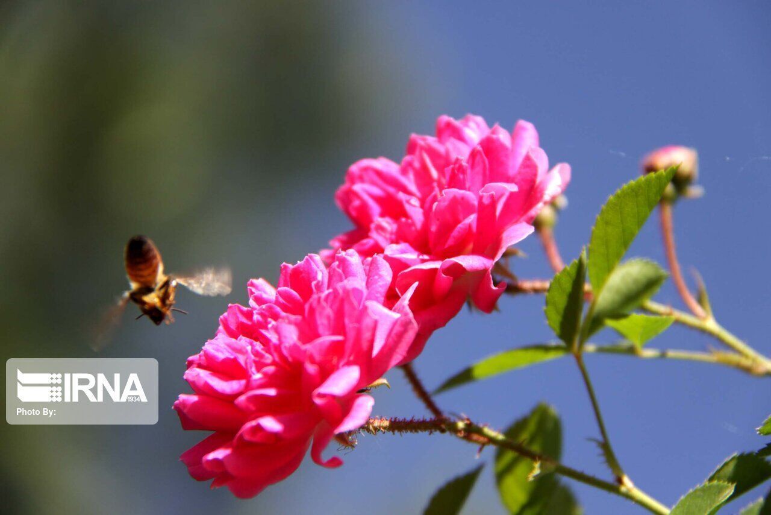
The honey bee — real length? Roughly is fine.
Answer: 2cm
